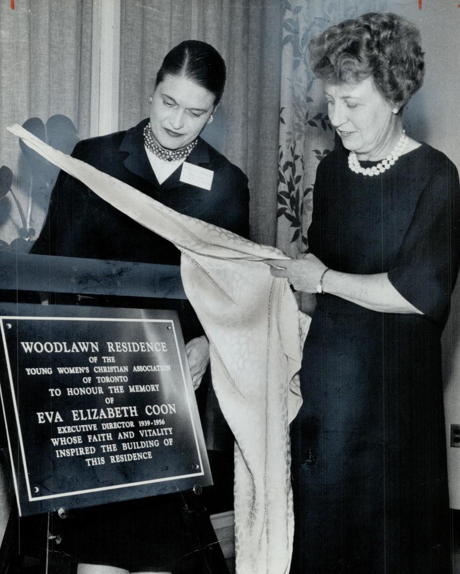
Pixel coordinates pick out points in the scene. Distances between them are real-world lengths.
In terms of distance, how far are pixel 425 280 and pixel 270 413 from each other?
0.52 metres

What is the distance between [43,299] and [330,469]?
885 millimetres

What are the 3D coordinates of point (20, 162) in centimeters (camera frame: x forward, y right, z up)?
(150, -49, 29)

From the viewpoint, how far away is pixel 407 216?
1.62 m

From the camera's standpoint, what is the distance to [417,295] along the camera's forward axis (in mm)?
1599

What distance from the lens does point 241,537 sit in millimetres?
1610

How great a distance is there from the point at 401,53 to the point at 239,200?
59 centimetres

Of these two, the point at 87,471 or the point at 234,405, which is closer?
the point at 87,471

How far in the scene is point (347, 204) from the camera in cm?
173

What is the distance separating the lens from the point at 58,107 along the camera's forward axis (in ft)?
5.14

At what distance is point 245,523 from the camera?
5.29 ft

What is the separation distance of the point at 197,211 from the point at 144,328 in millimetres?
391

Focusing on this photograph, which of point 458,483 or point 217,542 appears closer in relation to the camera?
point 217,542

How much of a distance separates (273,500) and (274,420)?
202mm

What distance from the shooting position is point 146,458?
1.43 meters

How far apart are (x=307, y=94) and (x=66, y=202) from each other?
84 cm

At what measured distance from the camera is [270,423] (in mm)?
1634

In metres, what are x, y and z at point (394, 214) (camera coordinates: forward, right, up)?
(1.63, 0.42, 0.19)

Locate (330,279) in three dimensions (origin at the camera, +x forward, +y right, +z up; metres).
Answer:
(1.68, 0.27, 0.02)

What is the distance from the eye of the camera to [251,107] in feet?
6.27
